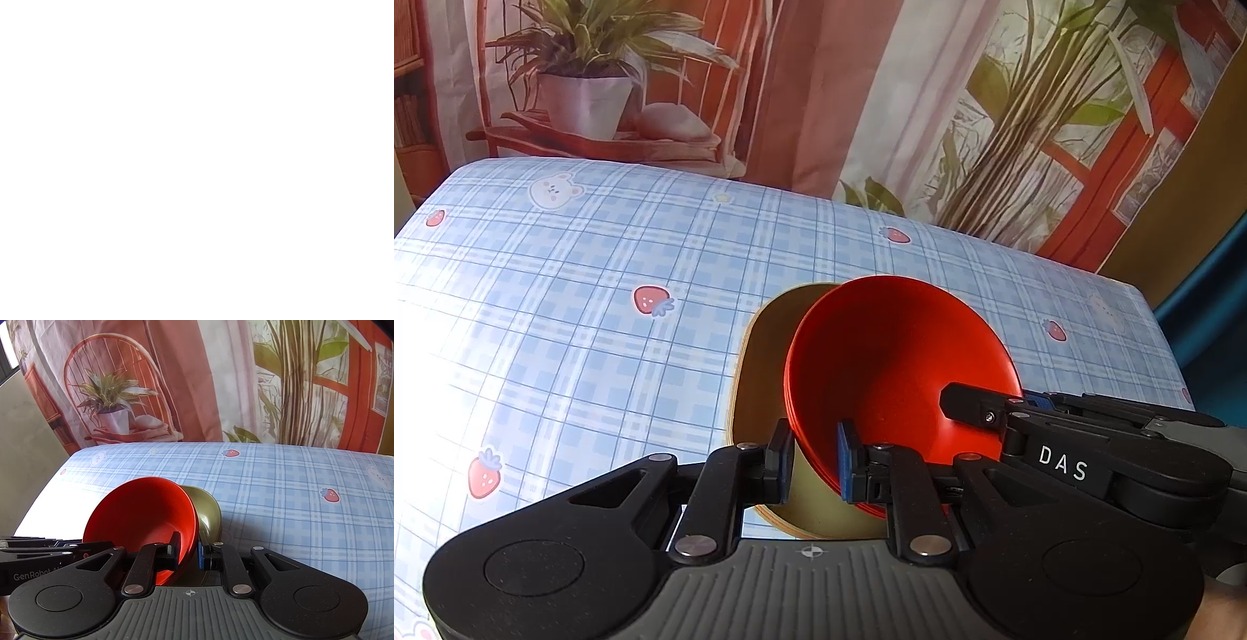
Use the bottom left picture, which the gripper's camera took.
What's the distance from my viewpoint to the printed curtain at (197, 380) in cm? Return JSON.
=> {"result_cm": 35.7}
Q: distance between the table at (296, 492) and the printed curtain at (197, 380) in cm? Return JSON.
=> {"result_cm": 30.8}
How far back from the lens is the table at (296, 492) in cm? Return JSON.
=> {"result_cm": 23.2}
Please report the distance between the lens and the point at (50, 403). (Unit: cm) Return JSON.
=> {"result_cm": 57.1}
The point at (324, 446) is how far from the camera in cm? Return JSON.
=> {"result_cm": 33.2}
